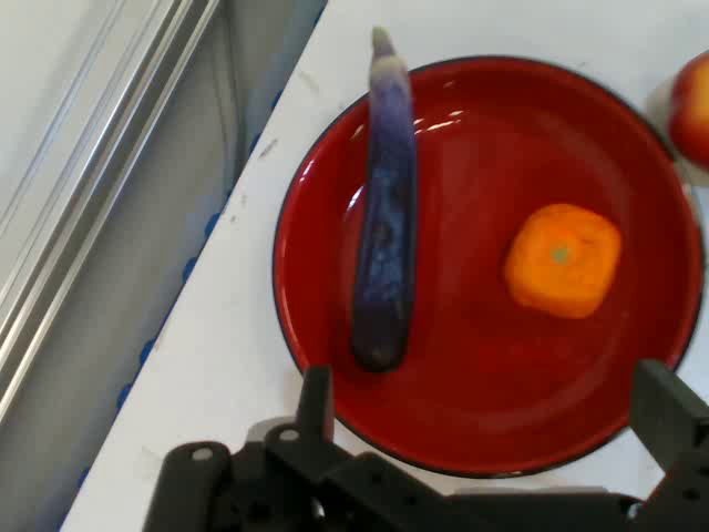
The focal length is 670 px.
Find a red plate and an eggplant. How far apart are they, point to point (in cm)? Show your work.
Red plate: at (505, 388), depth ≈ 39.5 cm
Eggplant: at (384, 277), depth ≈ 38.3 cm
Difference across the image ≈ 9.7 cm
Depth difference = 39.5 - 38.3 = 1.2 cm
Total distance = √(difference across the image² + depth difference²) = √(9.7² + 1.2²) = 9.8 cm
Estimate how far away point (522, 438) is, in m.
0.38
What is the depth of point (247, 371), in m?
0.45
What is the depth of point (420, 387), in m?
0.41
